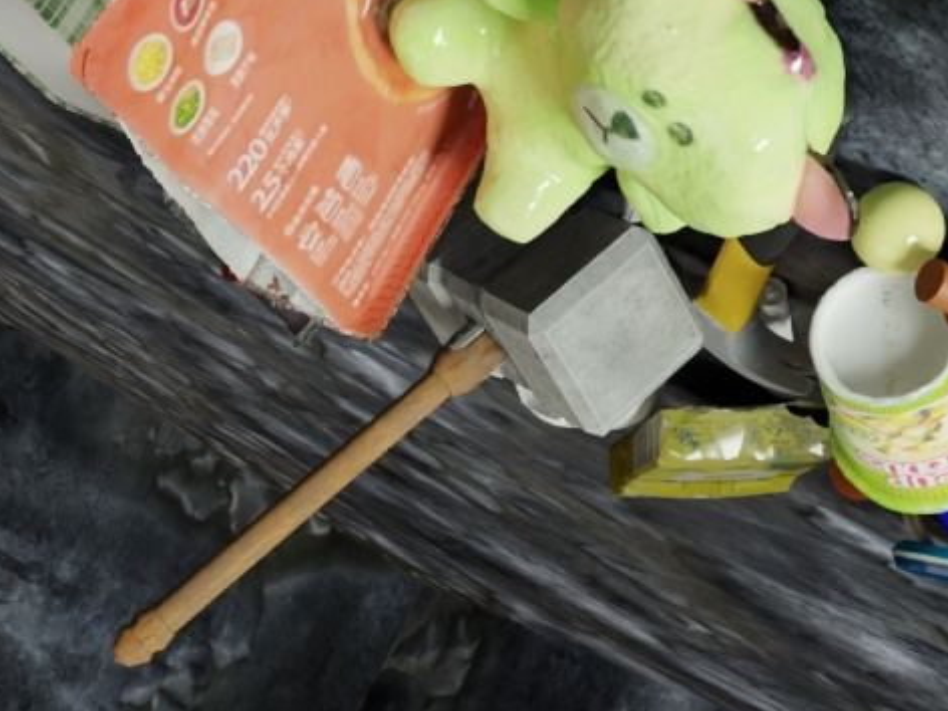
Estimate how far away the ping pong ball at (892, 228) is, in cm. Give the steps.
Edges: (852, 233), (945, 233)
Physical size across the view ≈ 4.0 cm
Apparent size = 945 - 852 = 93 px
Focal length ≈ 1840 px
Depth = focal length × physical size / apparent size = 1840 × 4.0 / 93 = 79.1 cm
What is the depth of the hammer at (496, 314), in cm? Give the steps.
Edges: (117, 637), (698, 350)
Physical size across the view ≈ 32.8 cm
Apparent size = √((698 - 117)² + (637 - 350)²) = 648 px
Depth = focal length × physical size / apparent size = 1840 × 32.8 / 648 = 93.1 cm
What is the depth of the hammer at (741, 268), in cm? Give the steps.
Edges: (816, 81), (792, 399)
Physical size across the view ≈ 14.9 cm
Apparent size = √((816 - 792)² + (399 - 81)²) = 319 px
Depth = focal length × physical size / apparent size = 1840 × 14.9 / 319 = 85.9 cm
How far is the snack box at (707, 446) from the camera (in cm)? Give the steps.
Edges: (609, 453), (829, 450)
Physical size across the view ≈ 14.3 cm
Apparent size = √((829 - 609)² + (453 - 450)²) = 220 px
Depth = focal length × physical size / apparent size = 1840 × 14.3 / 220 = 119.6 cm
